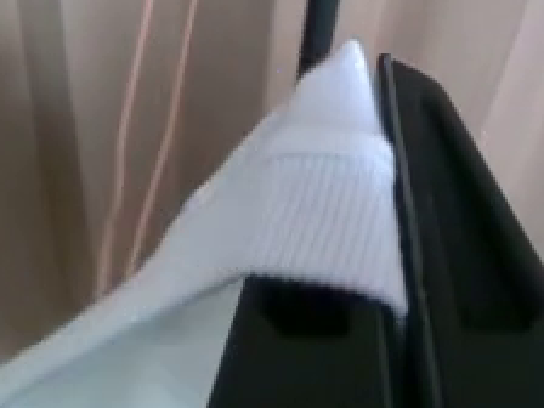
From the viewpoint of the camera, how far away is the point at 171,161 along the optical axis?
95.3 centimetres

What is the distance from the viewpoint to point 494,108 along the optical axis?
83.5cm

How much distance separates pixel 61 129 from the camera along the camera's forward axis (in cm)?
91.6

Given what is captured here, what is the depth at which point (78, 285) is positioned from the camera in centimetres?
112.1

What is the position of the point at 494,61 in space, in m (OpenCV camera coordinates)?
(0.235, -0.149, 0.798)

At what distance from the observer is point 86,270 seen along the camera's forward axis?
108.5cm

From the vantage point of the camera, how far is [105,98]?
2.868 feet

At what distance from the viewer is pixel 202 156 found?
93.6 cm

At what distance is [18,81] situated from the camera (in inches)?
35.64

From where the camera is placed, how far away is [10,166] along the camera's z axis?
0.998 m

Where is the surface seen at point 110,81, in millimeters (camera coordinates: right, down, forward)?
(-173, -135, 860)

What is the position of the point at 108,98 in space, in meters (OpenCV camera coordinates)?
(-0.178, -0.119, 0.875)
